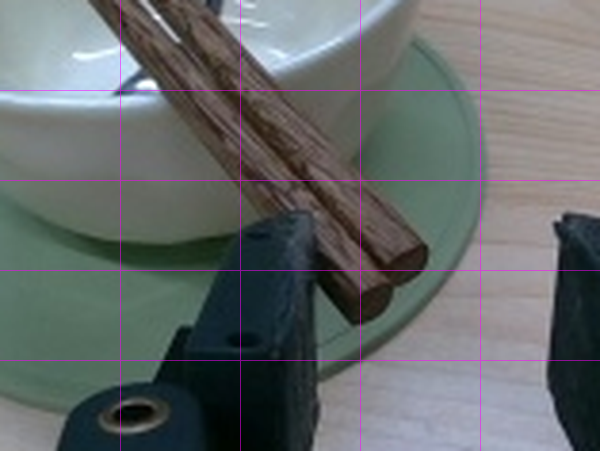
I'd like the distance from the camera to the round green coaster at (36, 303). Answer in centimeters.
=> 19.6
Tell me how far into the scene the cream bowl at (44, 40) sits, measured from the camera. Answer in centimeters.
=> 22.5
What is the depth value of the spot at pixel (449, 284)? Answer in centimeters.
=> 19.6
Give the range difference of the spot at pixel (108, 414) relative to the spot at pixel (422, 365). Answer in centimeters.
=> -11.2
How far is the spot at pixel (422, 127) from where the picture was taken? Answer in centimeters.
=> 22.7
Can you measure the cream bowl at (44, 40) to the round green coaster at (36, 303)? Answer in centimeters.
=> 7.3
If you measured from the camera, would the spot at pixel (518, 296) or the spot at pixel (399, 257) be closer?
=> spot at pixel (399, 257)
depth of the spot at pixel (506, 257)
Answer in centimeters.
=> 20.1
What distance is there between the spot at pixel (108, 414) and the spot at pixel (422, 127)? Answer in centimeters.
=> 17.0
